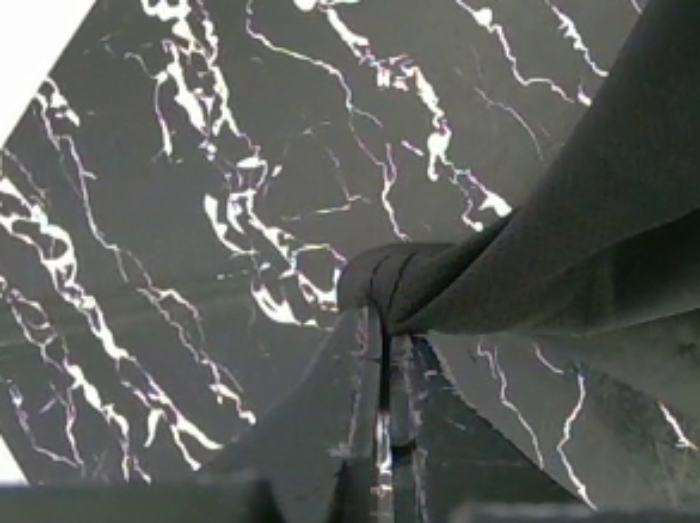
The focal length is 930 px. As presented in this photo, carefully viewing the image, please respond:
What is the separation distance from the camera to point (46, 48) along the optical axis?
507 mm

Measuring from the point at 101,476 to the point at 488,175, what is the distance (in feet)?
0.940

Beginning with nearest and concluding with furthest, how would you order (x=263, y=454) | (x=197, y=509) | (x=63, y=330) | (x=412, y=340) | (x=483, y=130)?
(x=197, y=509) → (x=263, y=454) → (x=412, y=340) → (x=483, y=130) → (x=63, y=330)

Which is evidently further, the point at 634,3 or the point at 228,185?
the point at 228,185

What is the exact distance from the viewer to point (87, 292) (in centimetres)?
52.0

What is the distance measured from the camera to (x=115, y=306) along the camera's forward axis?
1.673ft

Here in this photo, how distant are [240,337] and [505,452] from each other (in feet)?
1.248

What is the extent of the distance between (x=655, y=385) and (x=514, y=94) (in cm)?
12.8

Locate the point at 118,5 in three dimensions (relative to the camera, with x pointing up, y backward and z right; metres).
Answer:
(0.134, -0.488, -0.121)

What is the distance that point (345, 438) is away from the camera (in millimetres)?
95

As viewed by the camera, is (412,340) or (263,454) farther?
(412,340)

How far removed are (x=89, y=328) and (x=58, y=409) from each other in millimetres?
56

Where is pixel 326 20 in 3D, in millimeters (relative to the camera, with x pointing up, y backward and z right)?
(110, -421, -11)

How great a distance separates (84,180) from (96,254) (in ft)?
0.134

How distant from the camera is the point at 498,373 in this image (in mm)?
391

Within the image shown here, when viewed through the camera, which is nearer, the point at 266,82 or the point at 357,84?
the point at 357,84

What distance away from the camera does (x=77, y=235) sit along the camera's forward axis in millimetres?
521

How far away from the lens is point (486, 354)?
15.50 inches

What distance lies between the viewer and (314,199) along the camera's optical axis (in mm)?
433

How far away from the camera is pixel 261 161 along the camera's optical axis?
1.469ft

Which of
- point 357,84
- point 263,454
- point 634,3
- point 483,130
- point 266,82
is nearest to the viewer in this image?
point 263,454

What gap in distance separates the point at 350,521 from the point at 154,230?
16.95 inches

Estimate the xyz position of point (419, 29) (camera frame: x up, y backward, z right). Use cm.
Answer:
(10.0, -39.5, 3.0)
